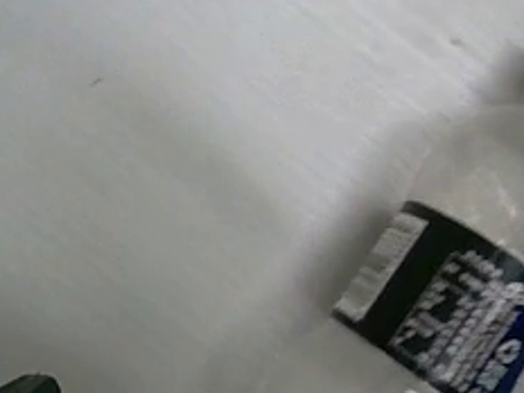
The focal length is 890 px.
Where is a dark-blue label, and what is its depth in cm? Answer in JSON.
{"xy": [437, 297], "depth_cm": 23.3}
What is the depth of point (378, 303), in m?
0.239
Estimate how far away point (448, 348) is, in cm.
23.2
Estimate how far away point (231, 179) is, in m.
0.271
